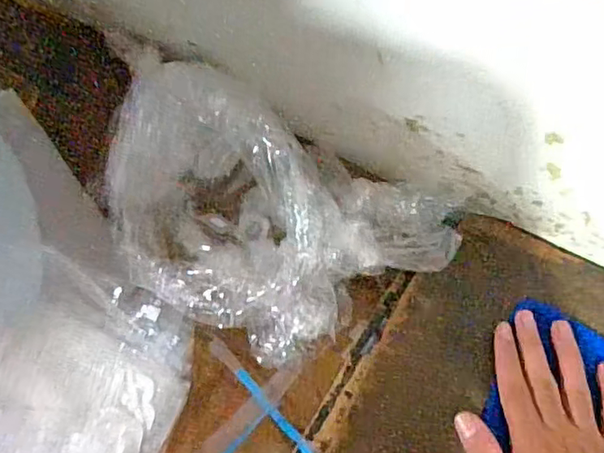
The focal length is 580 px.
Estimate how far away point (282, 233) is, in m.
0.398
